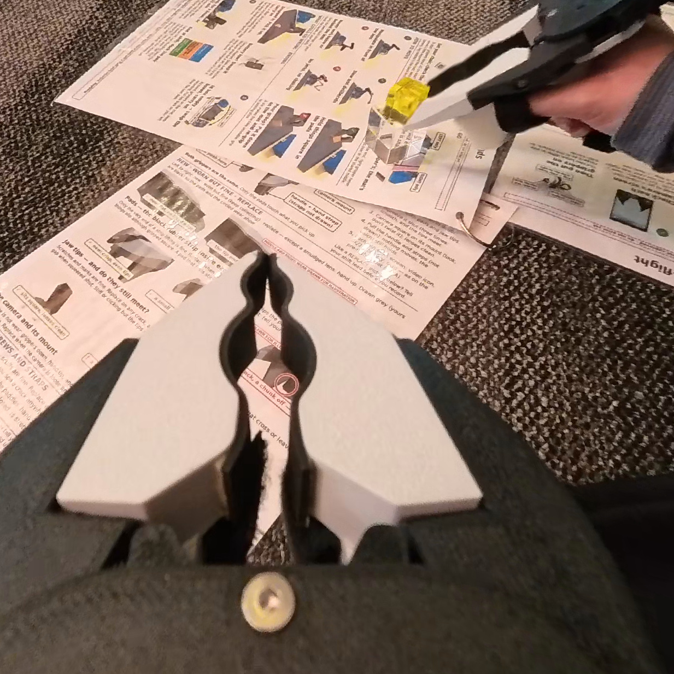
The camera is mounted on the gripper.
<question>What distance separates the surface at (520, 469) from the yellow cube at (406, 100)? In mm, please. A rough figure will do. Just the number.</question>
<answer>355</answer>
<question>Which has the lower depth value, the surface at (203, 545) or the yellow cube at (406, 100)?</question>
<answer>surface at (203, 545)</answer>
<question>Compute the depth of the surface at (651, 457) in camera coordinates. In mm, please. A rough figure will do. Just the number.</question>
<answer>314</answer>
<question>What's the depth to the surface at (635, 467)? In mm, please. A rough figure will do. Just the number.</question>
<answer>310</answer>
